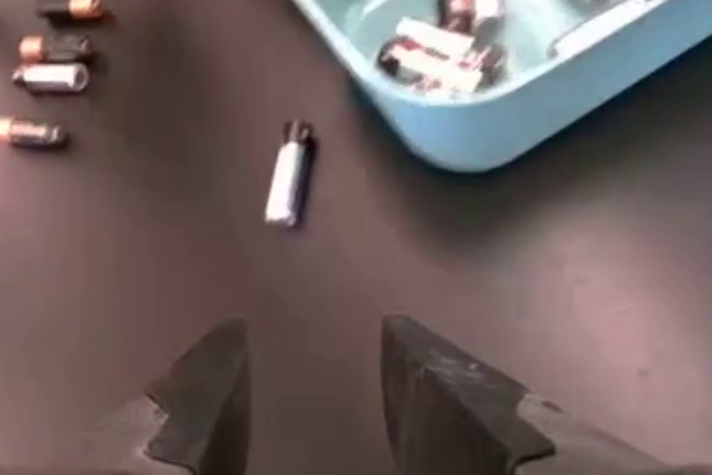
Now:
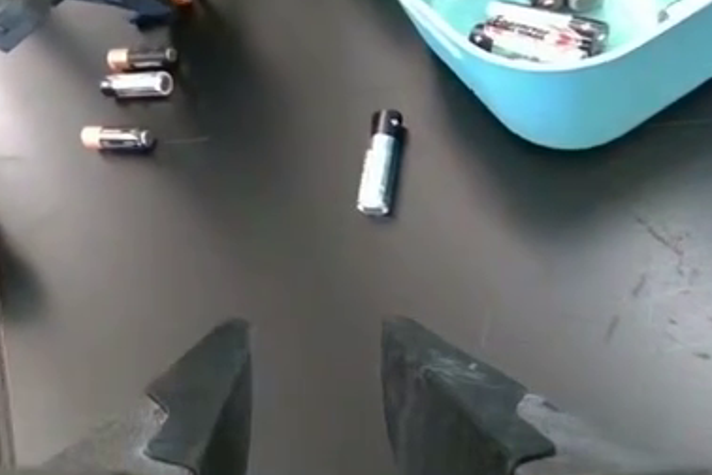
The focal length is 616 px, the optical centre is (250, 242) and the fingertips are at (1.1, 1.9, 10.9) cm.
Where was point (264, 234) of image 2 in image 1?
[175, 238]
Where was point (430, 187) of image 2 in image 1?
[339, 203]
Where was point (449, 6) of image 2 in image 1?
[359, 25]
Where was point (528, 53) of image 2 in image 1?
[432, 74]
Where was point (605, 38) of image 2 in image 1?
[503, 63]
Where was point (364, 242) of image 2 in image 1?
[273, 250]
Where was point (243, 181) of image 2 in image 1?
[155, 183]
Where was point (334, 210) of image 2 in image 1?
[243, 215]
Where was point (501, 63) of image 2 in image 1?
[407, 95]
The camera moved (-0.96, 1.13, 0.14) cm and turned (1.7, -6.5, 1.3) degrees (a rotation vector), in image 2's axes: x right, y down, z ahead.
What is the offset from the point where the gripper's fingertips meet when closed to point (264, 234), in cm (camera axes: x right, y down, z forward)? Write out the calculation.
Match in image 1: (175, 238)
Lens distortion: small
Without the rotation = (175, 238) rotated by (-1.7, 6.5, -1.3) degrees = (245, 257)
Parallax in y = 257 − 234 = 23 px
Pixels from centre = 257 − 242 = 15 px
Depth = (focal length × move down − pixels from centre × move ahead) / parallax = (616 × 1.13 − 15 × 0.14) / 23 = (696.08 − 2.1) / 23 = 693.98 / 23 = 30.2 cm
Right of the camera = (x − centre x) × depth / focal length = (264 − 250) × 30.2 / 616 = 0.7 cm
Down from the camera = (y − centre y) × depth / focal length = (234 − 242) × 30.2 / 616 = -0.4 cm
From the fingertips = (right, down, depth) − fingertips = (0.7, -0.4, 30.2) − (1.1, 1.9, 10.9) = (-0.4, -2.3, 19.3) cm
Between the fingers? no
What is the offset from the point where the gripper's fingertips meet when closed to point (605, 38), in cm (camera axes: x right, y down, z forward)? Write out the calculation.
Match in image 1: (503, 63)
Lens distortion: small
Without the rotation = (503, 63) rotated by (-1.7, 6.5, -1.3) degrees = (582, 67)
Parallax in y = 67 − 38 = 29 px
Pixels from centre = 67 − 242 = -175 px
Depth = (focal length × move down − pixels from centre × move ahead) / parallax = (616 × 1.13 − (-175) × 0.14) / 29 = (696.08 − (-24.5)) / 29 = 720.58 / 29 = 24.8 cm
Right of the camera ≈ 14.5 cm
Down from the camera ≈ -8.3 cm
From the fingertips = (right, down, depth) − fingertips = (14.5, -8.3, 24.8) − (1.1, 1.9, 10.9) = (13.4, -10.2, 13.9) cm
Between the fingers? no
